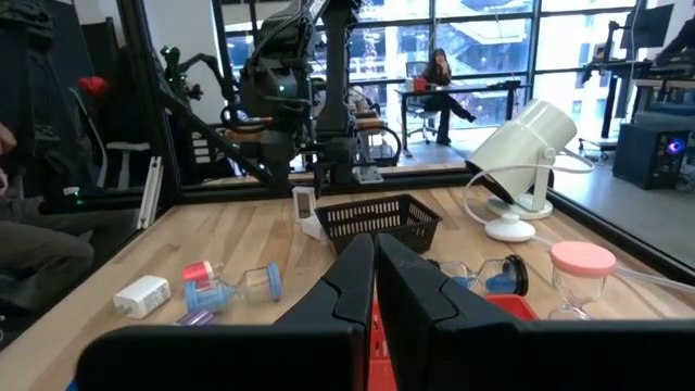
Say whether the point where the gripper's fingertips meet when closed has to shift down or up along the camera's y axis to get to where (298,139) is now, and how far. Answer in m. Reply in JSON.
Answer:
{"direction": "up", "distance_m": 0.093}

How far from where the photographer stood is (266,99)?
45.7 cm

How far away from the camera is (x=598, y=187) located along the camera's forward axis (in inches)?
114.50

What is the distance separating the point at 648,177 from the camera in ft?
9.062

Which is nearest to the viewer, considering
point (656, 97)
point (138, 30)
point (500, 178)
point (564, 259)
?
point (564, 259)

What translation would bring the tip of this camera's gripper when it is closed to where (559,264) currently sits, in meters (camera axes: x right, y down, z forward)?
(0.158, 0.038, 0.167)

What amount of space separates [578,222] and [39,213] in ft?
3.385

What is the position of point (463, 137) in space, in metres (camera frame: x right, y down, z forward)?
(1.251, -0.589, 3.764)

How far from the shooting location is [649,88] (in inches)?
121.48

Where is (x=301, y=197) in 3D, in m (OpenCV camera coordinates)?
(-0.076, 0.008, 0.609)

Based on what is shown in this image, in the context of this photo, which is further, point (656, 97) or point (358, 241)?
point (656, 97)

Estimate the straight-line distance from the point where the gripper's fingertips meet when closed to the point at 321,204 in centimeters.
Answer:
59.1

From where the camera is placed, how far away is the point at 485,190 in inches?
27.97

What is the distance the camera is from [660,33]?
9.996 feet

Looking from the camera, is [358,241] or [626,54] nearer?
[358,241]

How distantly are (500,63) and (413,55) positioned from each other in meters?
1.003

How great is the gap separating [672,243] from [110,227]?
2.678m

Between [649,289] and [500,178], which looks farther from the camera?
[500,178]

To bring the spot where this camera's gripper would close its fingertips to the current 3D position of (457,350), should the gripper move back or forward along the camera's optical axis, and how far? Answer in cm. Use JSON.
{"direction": "back", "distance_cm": 5.8}

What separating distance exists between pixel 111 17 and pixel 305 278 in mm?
3973

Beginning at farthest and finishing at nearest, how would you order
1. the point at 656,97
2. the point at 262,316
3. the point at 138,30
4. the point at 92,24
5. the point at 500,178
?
the point at 92,24 → the point at 656,97 → the point at 138,30 → the point at 500,178 → the point at 262,316

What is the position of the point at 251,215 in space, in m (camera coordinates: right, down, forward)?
(-0.178, 0.043, 0.667)

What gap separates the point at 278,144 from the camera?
1.610ft

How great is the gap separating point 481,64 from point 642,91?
1.529 meters

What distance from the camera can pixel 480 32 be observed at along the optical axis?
3945 mm

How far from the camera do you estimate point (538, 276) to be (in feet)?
1.382

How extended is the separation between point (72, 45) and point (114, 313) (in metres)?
3.686
